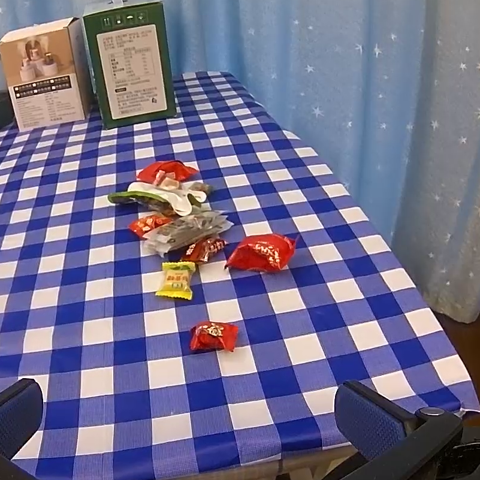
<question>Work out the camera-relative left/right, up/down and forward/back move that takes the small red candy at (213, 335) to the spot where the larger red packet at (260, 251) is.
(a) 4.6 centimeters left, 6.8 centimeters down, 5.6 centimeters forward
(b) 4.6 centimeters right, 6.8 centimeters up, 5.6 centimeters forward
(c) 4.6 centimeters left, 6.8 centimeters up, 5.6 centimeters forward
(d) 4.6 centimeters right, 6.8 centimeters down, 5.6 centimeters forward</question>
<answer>(b) 4.6 centimeters right, 6.8 centimeters up, 5.6 centimeters forward</answer>
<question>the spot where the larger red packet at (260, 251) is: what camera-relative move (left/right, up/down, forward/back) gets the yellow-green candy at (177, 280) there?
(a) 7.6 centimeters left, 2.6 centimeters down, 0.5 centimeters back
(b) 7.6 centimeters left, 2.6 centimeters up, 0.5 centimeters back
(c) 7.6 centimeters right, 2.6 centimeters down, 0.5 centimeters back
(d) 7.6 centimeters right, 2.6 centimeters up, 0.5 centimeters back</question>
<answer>(d) 7.6 centimeters right, 2.6 centimeters up, 0.5 centimeters back</answer>
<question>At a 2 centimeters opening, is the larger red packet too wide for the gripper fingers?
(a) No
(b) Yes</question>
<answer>(b) Yes</answer>
